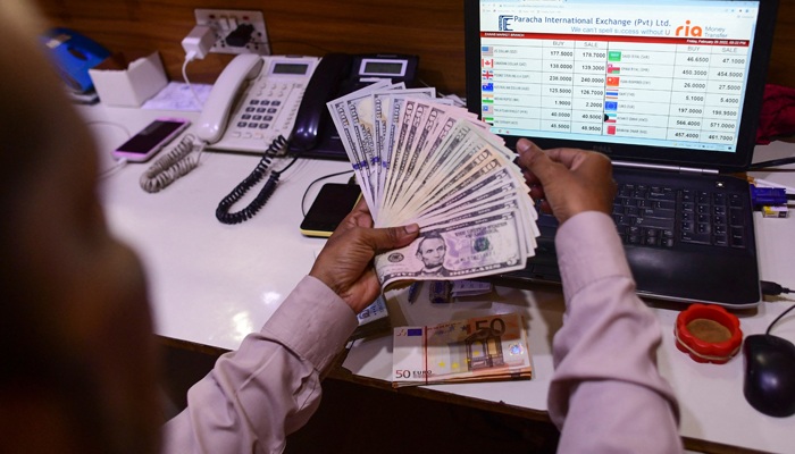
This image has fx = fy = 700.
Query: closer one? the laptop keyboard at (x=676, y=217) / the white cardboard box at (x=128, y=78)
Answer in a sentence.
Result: That would be the laptop keyboard.
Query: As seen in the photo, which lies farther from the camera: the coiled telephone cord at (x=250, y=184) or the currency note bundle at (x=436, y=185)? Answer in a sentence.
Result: That would be the coiled telephone cord.
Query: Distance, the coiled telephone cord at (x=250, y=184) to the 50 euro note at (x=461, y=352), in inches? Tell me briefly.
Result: About 16.7 inches, straight-line.
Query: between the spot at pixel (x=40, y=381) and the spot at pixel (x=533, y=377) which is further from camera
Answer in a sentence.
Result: The spot at pixel (x=533, y=377) is further away.
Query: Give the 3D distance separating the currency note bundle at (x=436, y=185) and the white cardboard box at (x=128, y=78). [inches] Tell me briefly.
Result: Close to 27.0 inches.
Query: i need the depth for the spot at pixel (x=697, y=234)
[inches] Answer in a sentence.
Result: That's 29.5 inches.
